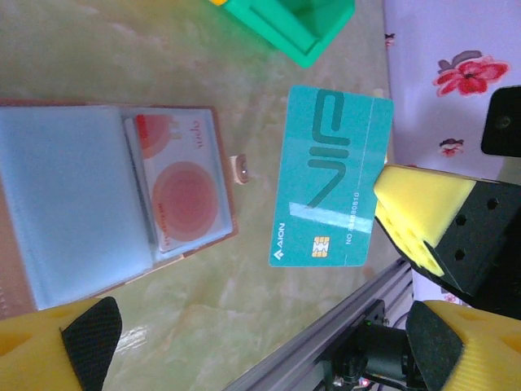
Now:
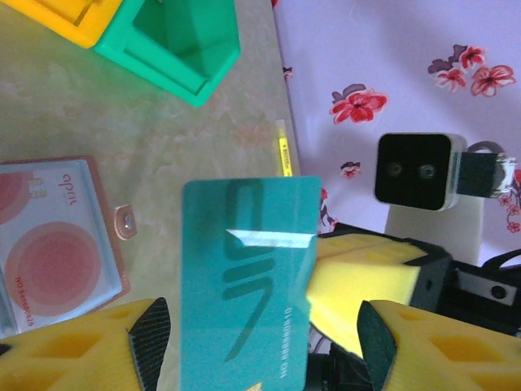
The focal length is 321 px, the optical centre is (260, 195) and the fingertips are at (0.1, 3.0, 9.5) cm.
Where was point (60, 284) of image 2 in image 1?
[188, 216]
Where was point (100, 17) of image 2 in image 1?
out of view
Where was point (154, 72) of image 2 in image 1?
[271, 30]
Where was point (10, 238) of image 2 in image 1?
[155, 170]
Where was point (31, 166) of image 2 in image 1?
[171, 111]
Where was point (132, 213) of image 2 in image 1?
[245, 163]
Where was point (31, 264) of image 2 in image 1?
[169, 194]
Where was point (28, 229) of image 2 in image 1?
[168, 164]
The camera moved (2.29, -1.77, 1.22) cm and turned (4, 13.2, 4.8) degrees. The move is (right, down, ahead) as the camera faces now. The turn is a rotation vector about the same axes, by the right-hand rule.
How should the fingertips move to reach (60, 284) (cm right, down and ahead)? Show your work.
Match in image 1: (188, 216)
Lens distortion: small
Without the rotation = (188, 216) rotated by (-4, -13.2, -4.8) degrees = (107, 251)
Shift in x = 107 - 60 = 47 px
Pixels from centre = 107 - 260 = -153 px
Depth = (focal length * move right - pixels from centre * move ahead) / shift = (321 * 2.29 - (-153) * 1.22) / 47 = (735.09 - (-186.66)) / 47 = 921.75 / 47 = 19.6 cm
Right of the camera: about -12.4 cm
Down from the camera: about 5.5 cm
From the fingertips = (right, down, depth) - fingertips = (-12.4, 5.5, 19.6) - (0.1, 3.0, 9.5) = (-12.5, 2.5, 10.1) cm
If I closed now, would that point be between the fingertips? no
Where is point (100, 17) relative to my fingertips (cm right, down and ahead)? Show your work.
Match in image 1: out of view, so can't triangulate
Depth: about 20.0 cm
Right of the camera: about -10.1 cm
Down from the camera: about -11.2 cm
From the fingertips = (right, down, depth) - fingertips = (-10.1, -11.2, 20.0) - (0.1, 3.0, 9.5) = (-10.2, -14.2, 10.5) cm
If I closed now, would that point be between the fingertips? no
